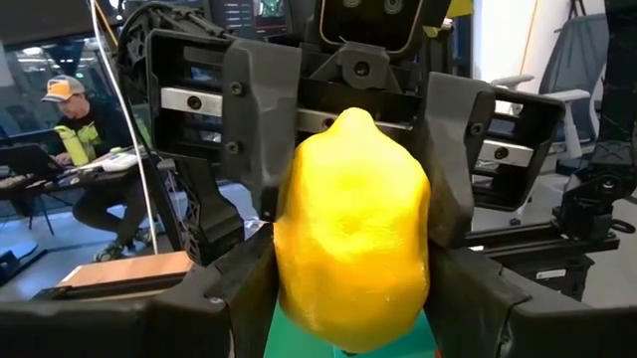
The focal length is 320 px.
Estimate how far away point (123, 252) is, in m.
2.591
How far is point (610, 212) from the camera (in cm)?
48.6
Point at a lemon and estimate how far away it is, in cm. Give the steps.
Location: (350, 225)
Opposite edges: (275, 229), (425, 231)
Apparent span = sqrt((425 - 275)^2 + (231 - 229)^2) = 150 px
Actual span: about 4.2 cm
Distance from the camera = focal length * actual span / apparent span = 320 * 4.2 / 150 = 9.0 cm
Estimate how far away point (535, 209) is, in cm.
195.5
